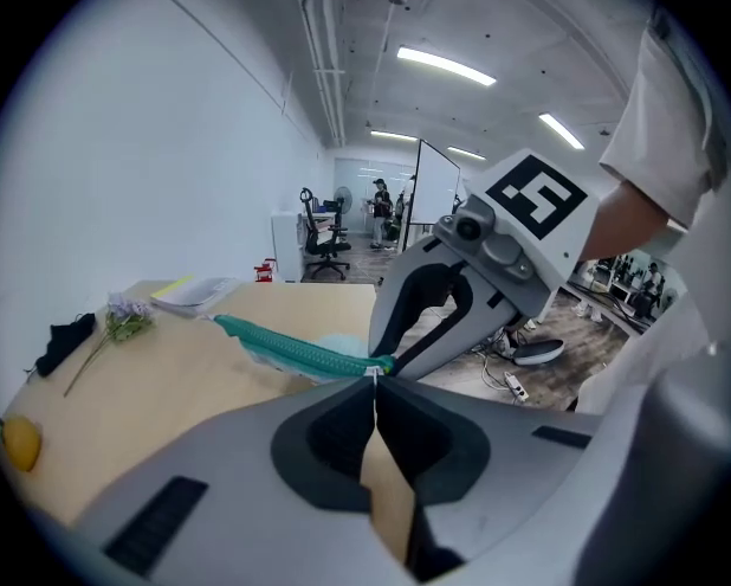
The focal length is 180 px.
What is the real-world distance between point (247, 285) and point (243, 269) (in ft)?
3.705

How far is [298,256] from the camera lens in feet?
7.103

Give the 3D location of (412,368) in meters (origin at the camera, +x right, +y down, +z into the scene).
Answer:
(0.031, 0.050, 0.111)

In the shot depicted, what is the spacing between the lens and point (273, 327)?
35.2 cm

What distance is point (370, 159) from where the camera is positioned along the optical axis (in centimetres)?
403.2

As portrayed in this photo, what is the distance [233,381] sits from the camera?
0.747 feet

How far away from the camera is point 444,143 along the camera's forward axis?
12.337ft

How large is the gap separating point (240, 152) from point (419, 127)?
15.535ft

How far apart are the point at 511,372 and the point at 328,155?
18.050 ft

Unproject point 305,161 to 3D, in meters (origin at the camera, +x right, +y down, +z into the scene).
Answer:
(-1.103, -2.396, 2.734)

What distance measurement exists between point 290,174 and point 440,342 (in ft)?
9.633

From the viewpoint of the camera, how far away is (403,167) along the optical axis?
416.0 centimetres

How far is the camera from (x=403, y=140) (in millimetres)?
3827

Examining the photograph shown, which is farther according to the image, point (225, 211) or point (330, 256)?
point (330, 256)

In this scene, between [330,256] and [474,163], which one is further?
[474,163]

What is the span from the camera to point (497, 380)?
1.061m

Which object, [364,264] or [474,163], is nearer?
[364,264]

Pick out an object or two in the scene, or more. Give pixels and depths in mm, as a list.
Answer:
- zipper (285, 346): 116 mm
